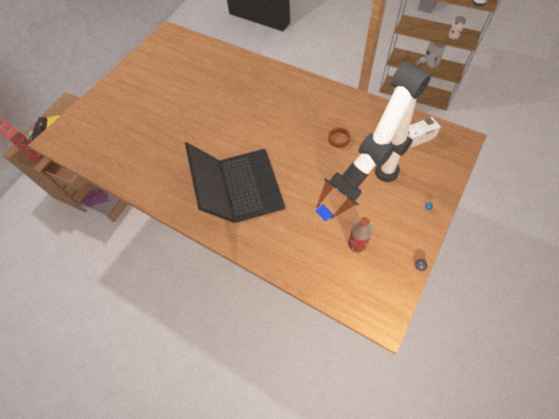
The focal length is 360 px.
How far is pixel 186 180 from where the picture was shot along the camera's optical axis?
1.51 meters

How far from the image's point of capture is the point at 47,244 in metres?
2.35

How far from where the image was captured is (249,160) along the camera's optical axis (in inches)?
59.98

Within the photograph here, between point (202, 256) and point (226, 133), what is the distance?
0.92m

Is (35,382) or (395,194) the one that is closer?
(395,194)

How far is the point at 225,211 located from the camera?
136.7 centimetres

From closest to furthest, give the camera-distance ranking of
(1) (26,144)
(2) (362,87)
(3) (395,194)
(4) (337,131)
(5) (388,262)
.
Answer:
(5) (388,262), (3) (395,194), (4) (337,131), (1) (26,144), (2) (362,87)

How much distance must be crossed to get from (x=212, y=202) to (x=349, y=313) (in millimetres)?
620

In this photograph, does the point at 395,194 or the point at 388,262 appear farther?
the point at 395,194

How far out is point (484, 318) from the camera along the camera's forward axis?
1979 mm

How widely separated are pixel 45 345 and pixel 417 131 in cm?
224.6

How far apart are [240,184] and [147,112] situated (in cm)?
63.4

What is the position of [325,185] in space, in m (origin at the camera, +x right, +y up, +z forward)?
(0.148, 0.077, 1.149)

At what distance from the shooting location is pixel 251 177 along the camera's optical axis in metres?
1.48

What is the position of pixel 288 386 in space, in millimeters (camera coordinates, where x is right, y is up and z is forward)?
(49, -919, 1873)

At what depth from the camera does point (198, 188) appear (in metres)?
1.29

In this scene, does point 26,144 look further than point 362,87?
No

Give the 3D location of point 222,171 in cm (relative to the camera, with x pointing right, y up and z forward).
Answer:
(-23.7, 15.9, 150.4)

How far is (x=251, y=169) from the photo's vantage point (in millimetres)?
1500

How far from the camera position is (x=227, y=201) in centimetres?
141.6

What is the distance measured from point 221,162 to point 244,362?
3.617ft

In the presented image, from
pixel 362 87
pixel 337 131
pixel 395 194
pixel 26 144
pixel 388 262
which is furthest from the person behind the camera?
pixel 362 87

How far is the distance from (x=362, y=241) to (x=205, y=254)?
1279 millimetres
